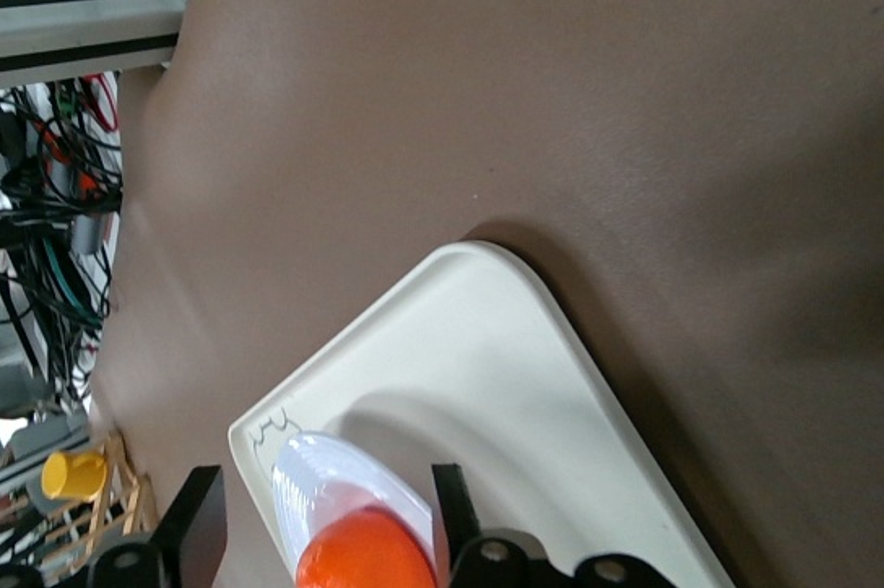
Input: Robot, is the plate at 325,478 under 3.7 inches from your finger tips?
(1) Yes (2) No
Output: (2)
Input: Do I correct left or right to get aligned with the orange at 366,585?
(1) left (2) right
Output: (2)
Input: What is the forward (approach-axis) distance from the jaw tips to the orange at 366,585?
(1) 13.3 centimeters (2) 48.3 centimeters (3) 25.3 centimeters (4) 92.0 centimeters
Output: (1)
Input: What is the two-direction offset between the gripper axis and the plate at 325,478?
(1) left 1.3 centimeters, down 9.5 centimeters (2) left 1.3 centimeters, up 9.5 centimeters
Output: (1)
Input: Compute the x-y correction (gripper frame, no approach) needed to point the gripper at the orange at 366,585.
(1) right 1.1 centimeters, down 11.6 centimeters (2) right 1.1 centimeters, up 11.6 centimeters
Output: (1)
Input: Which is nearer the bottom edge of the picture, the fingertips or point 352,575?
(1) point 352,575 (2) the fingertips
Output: (1)
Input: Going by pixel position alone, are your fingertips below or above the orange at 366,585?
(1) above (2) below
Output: (1)
